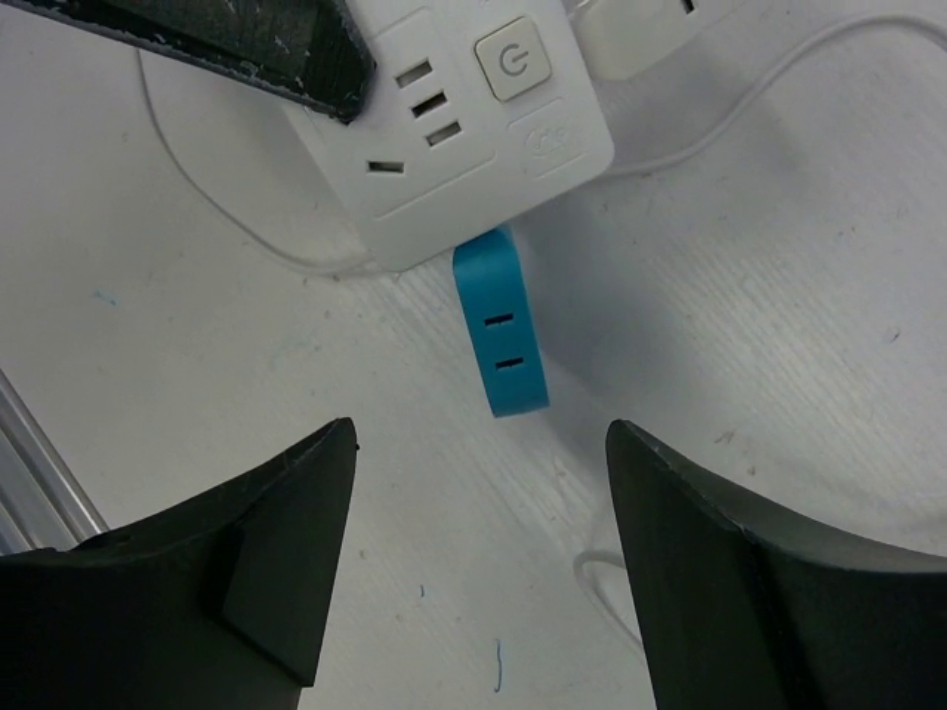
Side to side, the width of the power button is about 1 centimetre.
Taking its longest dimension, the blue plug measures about 5 centimetres.
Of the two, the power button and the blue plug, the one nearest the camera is the power button.
